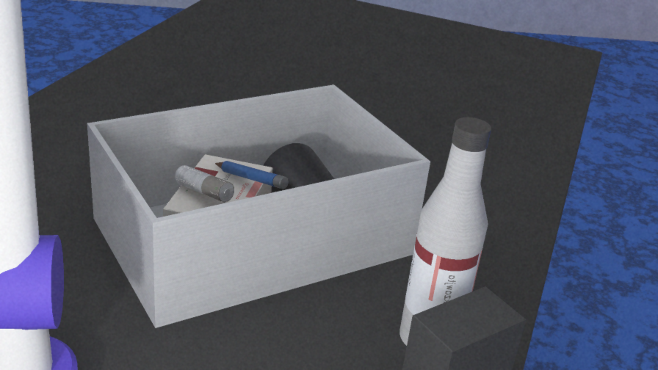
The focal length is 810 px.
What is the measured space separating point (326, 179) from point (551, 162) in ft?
1.28

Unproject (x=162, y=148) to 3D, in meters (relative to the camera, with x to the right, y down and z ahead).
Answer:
(-0.185, -0.040, 0.906)

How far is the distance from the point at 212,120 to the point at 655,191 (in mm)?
2009

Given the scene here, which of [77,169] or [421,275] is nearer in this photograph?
[421,275]

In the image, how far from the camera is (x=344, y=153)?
990 millimetres

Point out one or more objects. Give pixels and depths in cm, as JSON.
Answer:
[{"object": "battery", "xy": [204, 183], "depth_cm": 80.9}, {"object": "bottle", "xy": [450, 227], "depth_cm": 69.8}, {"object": "marker", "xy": [254, 174], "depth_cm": 83.6}]

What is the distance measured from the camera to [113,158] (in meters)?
0.80

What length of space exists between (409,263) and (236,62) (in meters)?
0.57

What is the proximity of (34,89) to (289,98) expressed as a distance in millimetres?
2067

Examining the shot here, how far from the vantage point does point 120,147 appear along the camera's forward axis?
0.88 m

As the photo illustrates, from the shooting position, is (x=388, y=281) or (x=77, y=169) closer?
(x=388, y=281)

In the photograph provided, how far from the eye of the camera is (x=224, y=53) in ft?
4.43

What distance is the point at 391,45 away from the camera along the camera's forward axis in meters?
1.45

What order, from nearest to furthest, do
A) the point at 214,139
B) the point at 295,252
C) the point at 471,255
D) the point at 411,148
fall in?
the point at 471,255, the point at 295,252, the point at 411,148, the point at 214,139

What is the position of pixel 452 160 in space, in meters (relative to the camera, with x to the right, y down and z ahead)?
(0.104, -0.021, 0.686)

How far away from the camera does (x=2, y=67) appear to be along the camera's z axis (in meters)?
0.54

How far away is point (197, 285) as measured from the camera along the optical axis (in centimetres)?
77.0

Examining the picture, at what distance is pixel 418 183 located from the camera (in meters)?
0.85
